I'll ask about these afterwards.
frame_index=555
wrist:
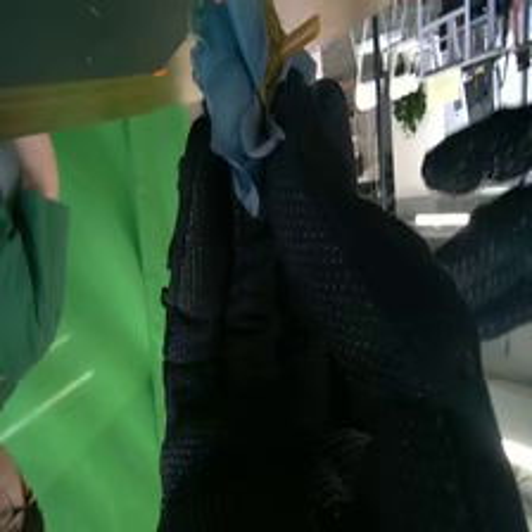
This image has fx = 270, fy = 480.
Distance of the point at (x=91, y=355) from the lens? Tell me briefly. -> About 1125 millimetres from the camera.
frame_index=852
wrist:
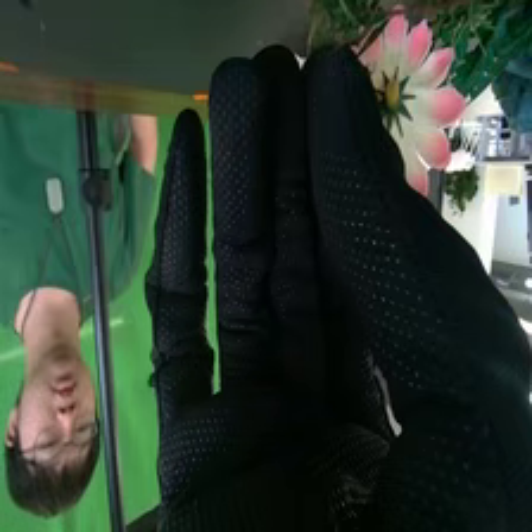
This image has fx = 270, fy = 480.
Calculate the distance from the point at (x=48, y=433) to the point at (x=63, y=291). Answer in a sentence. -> The distance is about 193 millimetres.
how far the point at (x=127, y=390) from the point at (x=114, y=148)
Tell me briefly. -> 772 millimetres
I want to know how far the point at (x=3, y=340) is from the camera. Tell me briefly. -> 1007 millimetres or so.
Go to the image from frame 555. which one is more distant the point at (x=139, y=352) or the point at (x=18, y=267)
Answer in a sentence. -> It's the point at (x=139, y=352).
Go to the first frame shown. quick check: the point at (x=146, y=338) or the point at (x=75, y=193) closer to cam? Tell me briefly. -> The point at (x=75, y=193), I think.
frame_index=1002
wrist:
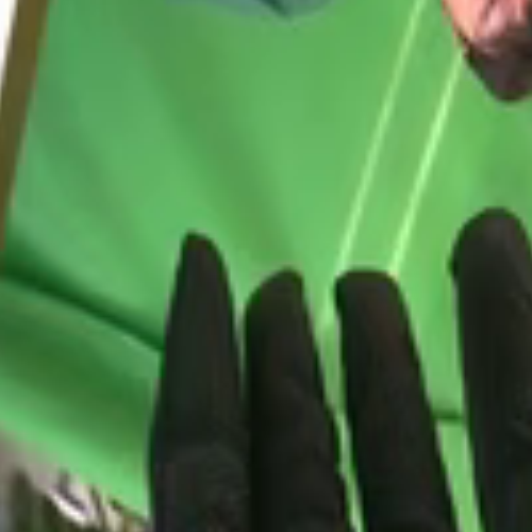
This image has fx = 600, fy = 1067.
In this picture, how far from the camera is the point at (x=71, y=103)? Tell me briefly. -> Maybe 1455 millimetres.
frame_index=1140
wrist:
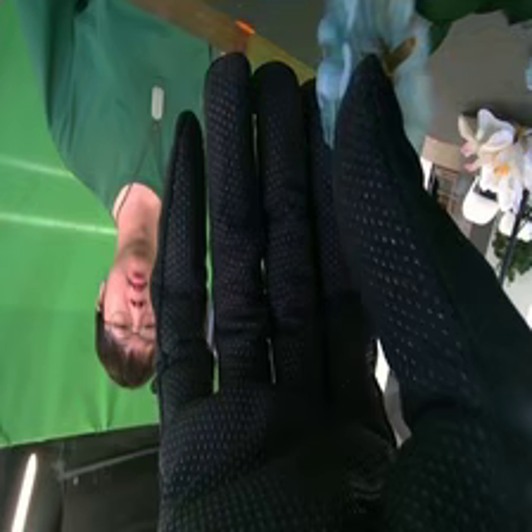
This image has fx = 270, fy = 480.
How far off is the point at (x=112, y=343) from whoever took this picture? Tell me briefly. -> Roughly 702 millimetres from the viewpoint.
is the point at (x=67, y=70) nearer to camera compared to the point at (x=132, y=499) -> Yes
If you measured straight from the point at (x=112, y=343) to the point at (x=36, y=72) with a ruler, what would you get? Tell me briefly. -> Just about 396 millimetres.
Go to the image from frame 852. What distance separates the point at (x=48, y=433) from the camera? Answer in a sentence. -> It's about 633 millimetres away.
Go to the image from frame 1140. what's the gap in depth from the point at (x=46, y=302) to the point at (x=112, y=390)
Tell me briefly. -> 212 millimetres behind.
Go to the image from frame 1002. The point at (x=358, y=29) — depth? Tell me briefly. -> 1409 millimetres from the camera.
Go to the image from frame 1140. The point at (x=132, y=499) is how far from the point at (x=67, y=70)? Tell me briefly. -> Roughly 2364 millimetres.
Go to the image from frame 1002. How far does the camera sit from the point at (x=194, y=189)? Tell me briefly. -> Approximately 1440 millimetres.
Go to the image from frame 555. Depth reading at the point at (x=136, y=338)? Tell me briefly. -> Maybe 1229 millimetres.
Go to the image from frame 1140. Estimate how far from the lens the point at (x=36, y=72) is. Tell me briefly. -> 614 millimetres or so.
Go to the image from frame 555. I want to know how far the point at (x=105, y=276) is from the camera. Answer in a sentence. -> That's 1117 millimetres.
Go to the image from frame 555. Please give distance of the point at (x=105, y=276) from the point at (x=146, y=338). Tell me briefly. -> Straight line: 239 millimetres.
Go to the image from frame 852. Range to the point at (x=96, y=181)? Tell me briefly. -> 339 millimetres, roughly.
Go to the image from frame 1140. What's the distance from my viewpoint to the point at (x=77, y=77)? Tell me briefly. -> About 636 millimetres from the camera.
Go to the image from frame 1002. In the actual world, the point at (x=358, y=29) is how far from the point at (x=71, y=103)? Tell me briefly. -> Roughly 645 millimetres in a straight line.
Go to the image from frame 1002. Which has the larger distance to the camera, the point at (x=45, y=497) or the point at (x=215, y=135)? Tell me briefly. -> Probably the point at (x=45, y=497).
